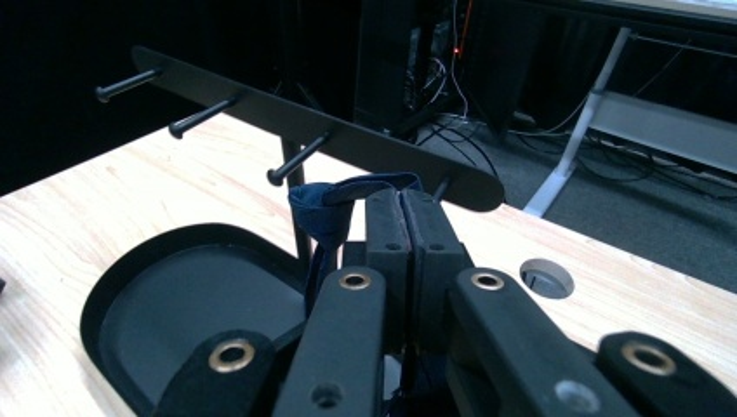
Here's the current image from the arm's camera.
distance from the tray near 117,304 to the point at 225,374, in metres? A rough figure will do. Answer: 0.34
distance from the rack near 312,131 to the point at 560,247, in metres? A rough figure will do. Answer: 0.31
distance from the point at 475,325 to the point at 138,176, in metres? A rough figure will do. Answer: 0.51
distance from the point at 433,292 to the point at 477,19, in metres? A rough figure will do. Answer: 1.90
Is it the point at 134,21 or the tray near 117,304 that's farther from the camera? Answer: point at 134,21
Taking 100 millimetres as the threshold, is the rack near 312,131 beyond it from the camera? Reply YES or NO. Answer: YES
